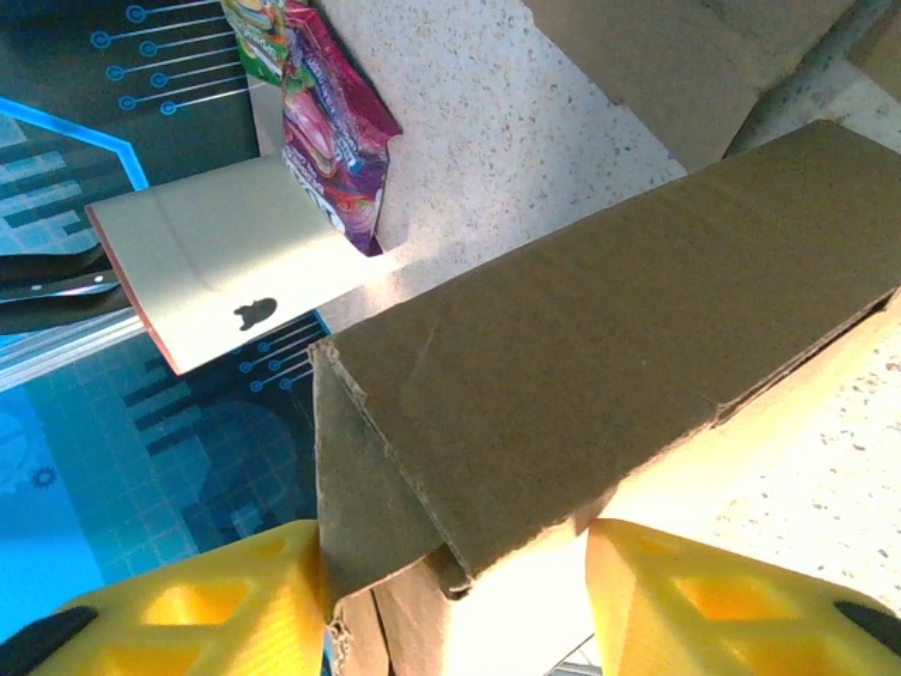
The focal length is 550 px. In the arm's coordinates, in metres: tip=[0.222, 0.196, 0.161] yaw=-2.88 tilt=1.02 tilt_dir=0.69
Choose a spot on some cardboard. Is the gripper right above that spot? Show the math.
Cardboard: at (690, 64)
Where the gripper would land: (460, 548)
Error right in the image: about -0.077 m (measured in the arm's xy plane; from this camera angle, the point appears right of the landing spot)
Error up in the image: about 0.025 m
Image right, in the arm's axes = (cos(yaw), sin(yaw)) = (cos(-2.88), sin(-2.88)) = (-0.966, -0.259)
Image up, in the arm's axes = (-sin(yaw), cos(yaw)) = (0.259, -0.966)
Move = error right * image right + error up * image up = -0.077 * (-0.966, -0.259) + 0.025 * (0.259, -0.966) = (0.081, -0.004) m
New position = tip + move = (0.222, 0.196) + (0.081, -0.004) = (0.303, 0.192) m
Distance to move = sqrt(0.081^2 + (-0.004)^2) = 0.081 m
Lined up (within 0.02 m)? 0.081 >= 0.02, so no
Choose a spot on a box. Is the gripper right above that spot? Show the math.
Box: at (614, 366)
Where the gripper would land: (460, 548)
Error right in the image: about -0.005 m (measured in the arm's xy plane; from this camera angle, the point appears right of the landing spot)
Error up in the image: about 0.020 m
Image right, in the arm's axes = (cos(yaw), sin(yaw)) = (cos(-2.88), sin(-2.88)) = (-0.966, -0.259)
Image up, in the arm's axes = (-sin(yaw), cos(yaw)) = (0.259, -0.966)
Move = error right * image right + error up * image up = -0.005 * (-0.966, -0.259) + 0.020 * (0.259, -0.966) = (0.010, -0.018) m
New position = tip + move = (0.222, 0.196) + (0.010, -0.018) = (0.232, 0.178) m
Distance to move = sqrt(0.010^2 + (-0.018)^2) = 0.021 m
Lined up (within 0.02 m)? 0.021 >= 0.02, so no
